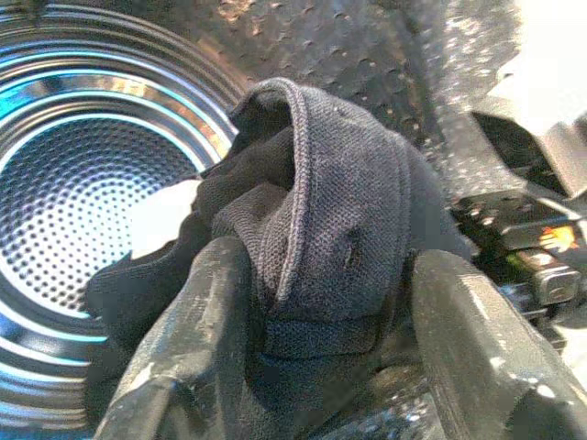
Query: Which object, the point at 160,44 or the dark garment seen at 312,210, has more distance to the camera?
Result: point at 160,44
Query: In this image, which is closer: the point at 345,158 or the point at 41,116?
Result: point at 345,158
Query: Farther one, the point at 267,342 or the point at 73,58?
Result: point at 73,58
